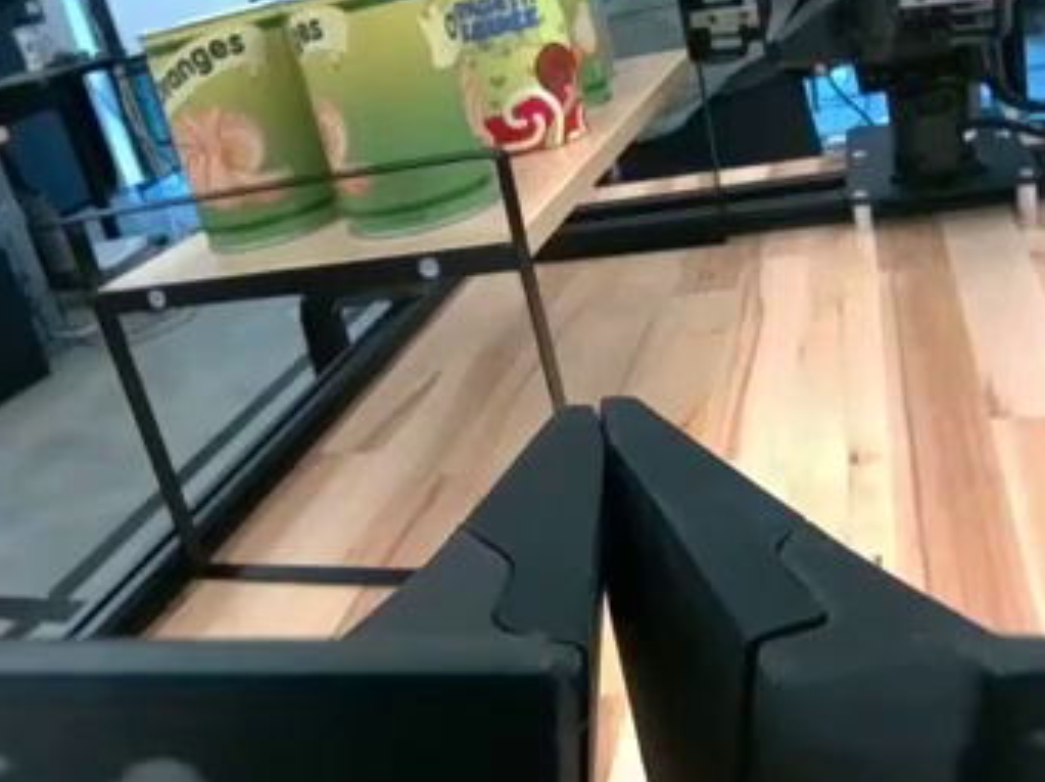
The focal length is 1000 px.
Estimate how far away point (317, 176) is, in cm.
40.9
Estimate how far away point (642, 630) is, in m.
0.08
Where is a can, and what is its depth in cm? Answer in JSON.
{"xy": [222, 59], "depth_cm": 40.3}
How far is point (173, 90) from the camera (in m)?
0.41
